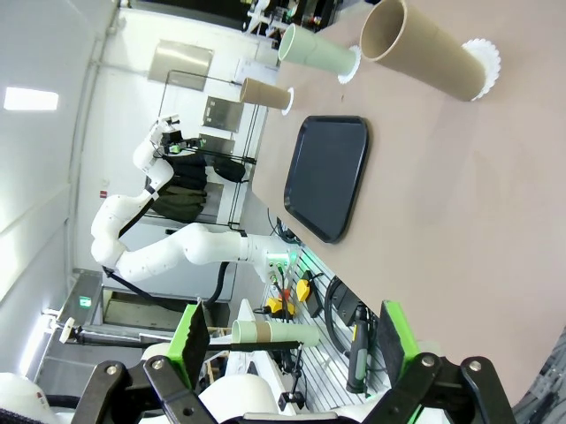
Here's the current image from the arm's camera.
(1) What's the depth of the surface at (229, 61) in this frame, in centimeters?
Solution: 404.5 cm
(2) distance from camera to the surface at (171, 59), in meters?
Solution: 3.811 m
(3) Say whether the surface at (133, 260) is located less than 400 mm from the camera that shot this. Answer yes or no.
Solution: no
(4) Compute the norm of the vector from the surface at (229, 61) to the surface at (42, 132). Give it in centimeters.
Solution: 264.3 cm
